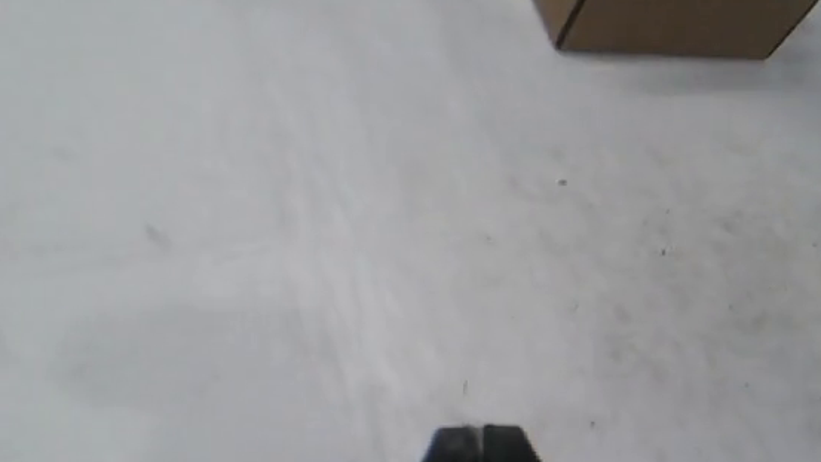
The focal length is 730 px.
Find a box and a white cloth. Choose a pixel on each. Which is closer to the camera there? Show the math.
Box: at (665, 15), depth ≈ 39.5 cm
White cloth: at (265, 250), depth ≈ 26.9 cm
Depths: 26.9 < 39.5
Closer: white cloth
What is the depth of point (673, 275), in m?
0.328
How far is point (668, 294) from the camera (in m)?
0.321
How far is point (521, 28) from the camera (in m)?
0.392
